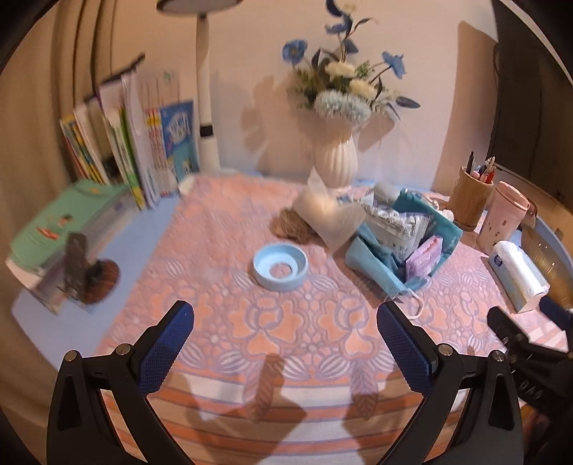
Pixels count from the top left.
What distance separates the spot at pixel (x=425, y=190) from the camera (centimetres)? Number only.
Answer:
53.8
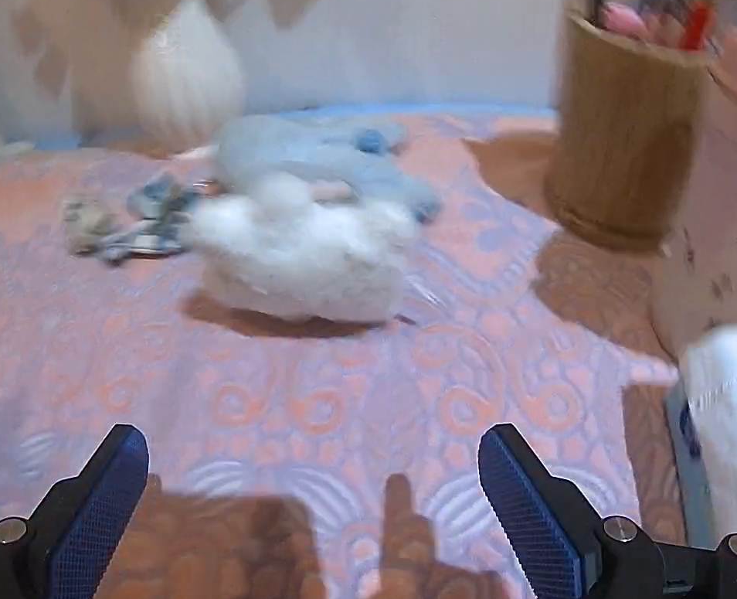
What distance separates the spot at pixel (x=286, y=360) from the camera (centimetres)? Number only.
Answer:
21.1
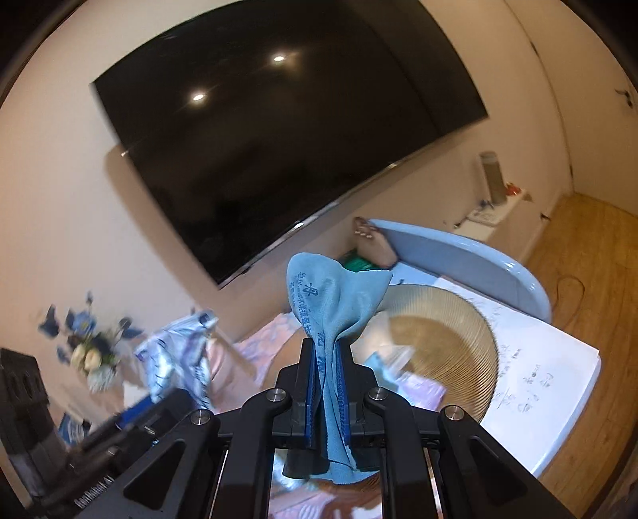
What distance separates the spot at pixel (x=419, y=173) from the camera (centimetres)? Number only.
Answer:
67.9
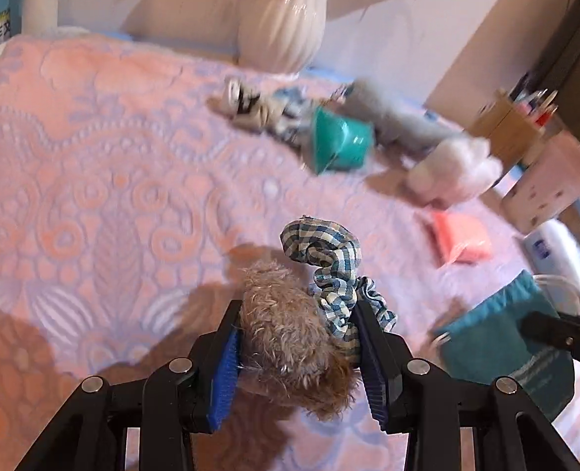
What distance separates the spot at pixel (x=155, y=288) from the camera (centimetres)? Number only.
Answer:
13.2
